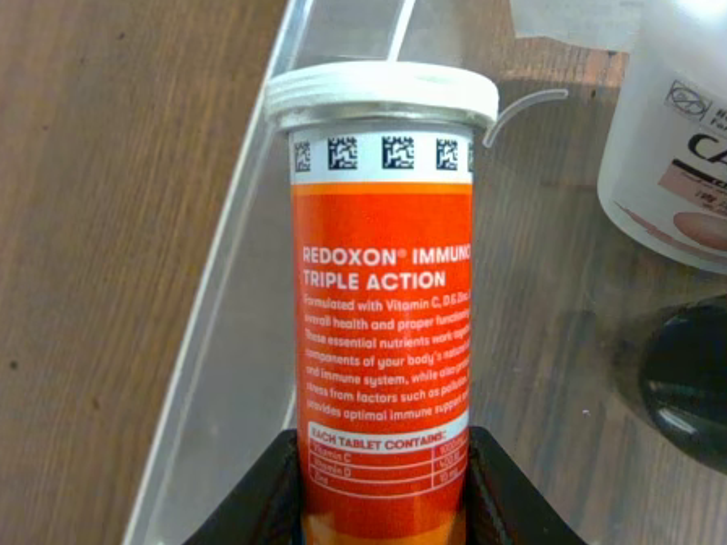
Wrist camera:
The surface at x=185, y=182 lies at a distance from the surface at x=299, y=451 of about 169 mm.
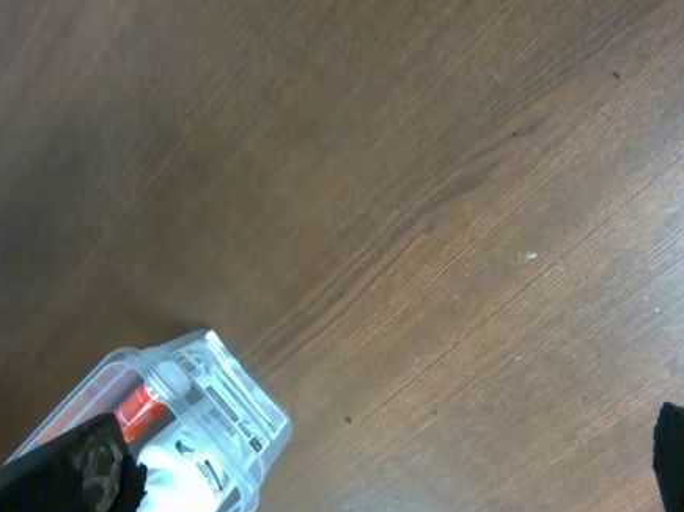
The surface at x=398, y=292 lies at a distance from the surface at x=258, y=446 of about 143 mm.
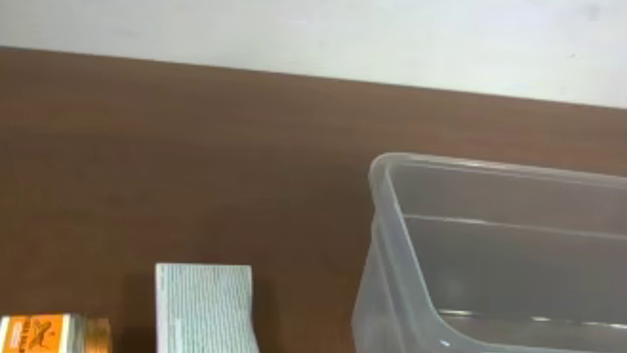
The surface at x=450, y=332 lies at a distance from the surface at x=40, y=195 of about 291 mm.
